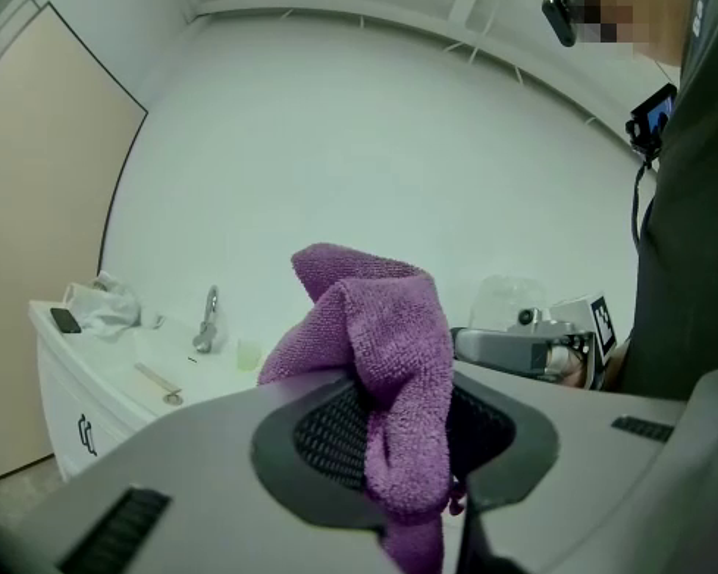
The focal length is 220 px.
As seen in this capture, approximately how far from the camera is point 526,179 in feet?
2.789

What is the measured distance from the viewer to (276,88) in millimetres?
883

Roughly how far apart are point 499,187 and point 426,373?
1.124 m

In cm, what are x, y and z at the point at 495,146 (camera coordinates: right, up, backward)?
(68.7, 72.2, -85.6)

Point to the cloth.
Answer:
(379,335)

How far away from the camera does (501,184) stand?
2.797 ft

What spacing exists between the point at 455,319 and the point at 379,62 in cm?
142.7

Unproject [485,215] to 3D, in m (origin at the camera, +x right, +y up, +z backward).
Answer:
(0.562, 0.317, -0.851)

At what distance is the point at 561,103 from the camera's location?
0.828m

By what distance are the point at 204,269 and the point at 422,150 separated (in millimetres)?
1079

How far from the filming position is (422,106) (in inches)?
34.10

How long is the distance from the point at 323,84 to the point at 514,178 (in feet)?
3.662

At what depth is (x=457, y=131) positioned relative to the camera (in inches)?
33.91

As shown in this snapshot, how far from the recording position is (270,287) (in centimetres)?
85.3

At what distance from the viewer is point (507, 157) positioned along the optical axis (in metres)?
0.853
